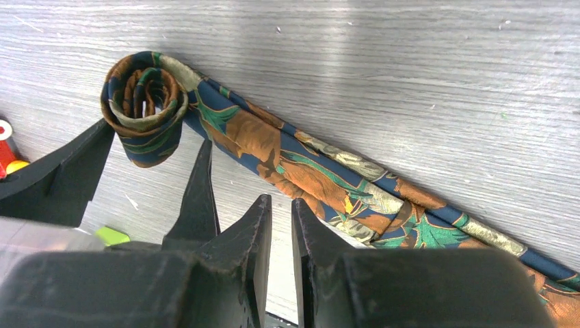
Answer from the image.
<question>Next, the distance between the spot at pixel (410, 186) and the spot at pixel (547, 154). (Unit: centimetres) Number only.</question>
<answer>7.1</answer>
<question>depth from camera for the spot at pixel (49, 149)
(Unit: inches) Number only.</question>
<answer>15.1</answer>
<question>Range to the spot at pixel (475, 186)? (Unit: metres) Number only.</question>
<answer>0.177</answer>
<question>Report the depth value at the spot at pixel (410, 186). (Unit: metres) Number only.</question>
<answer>0.190</answer>
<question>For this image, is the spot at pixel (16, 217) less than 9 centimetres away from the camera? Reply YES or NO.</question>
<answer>NO</answer>
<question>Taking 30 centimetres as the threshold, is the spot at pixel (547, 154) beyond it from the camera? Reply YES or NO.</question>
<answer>NO</answer>
